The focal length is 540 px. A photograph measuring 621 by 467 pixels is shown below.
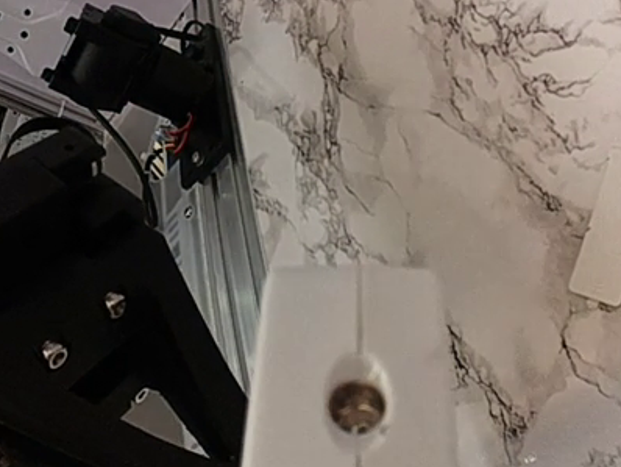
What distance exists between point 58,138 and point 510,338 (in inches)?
7.29

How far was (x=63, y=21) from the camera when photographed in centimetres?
37.5

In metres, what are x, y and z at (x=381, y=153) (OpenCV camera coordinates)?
(0.040, -0.045, 0.302)

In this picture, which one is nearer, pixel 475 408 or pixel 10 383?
pixel 10 383

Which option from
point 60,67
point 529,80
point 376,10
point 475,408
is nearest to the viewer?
point 475,408

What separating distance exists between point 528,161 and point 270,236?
0.185 meters

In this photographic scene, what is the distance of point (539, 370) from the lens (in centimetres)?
19.9

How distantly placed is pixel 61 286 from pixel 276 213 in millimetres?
244

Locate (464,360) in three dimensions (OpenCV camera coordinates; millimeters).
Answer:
(67, 57, 228)

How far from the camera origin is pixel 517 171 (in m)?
0.231

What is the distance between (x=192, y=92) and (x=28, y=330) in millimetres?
388

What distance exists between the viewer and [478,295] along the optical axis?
0.231 meters

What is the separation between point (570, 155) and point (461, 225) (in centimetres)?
6.2

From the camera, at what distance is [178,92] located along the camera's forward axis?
46.2 centimetres

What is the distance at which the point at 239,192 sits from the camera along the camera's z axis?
405 mm

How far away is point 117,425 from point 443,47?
25.8cm

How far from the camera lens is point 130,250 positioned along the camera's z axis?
0.137m

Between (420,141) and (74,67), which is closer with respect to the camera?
(420,141)

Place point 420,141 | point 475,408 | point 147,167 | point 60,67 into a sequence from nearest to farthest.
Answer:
point 475,408 < point 420,141 < point 60,67 < point 147,167

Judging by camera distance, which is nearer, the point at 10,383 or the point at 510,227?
the point at 10,383

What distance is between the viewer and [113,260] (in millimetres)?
133

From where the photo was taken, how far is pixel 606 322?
183 mm

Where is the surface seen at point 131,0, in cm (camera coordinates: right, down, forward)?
(-23.4, -29.7, 62.6)
